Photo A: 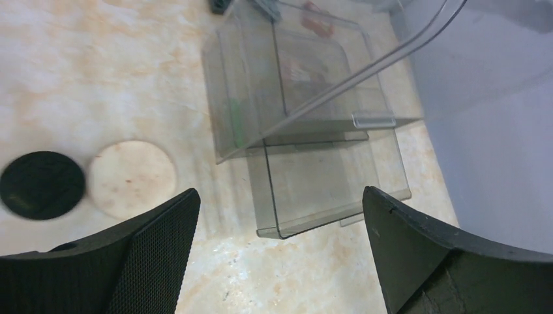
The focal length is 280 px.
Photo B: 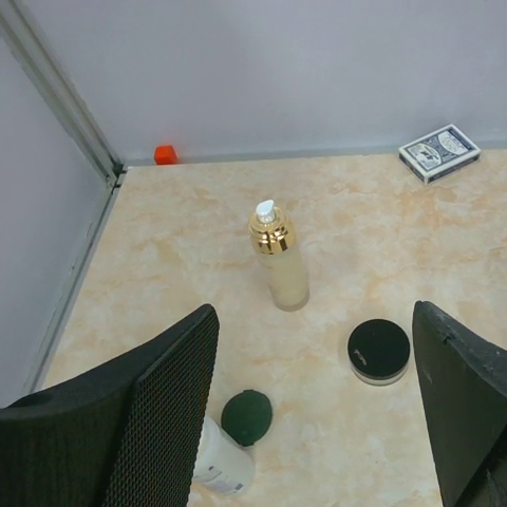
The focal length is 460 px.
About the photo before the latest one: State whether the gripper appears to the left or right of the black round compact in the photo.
Right.
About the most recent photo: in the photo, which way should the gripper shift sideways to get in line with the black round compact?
Right.
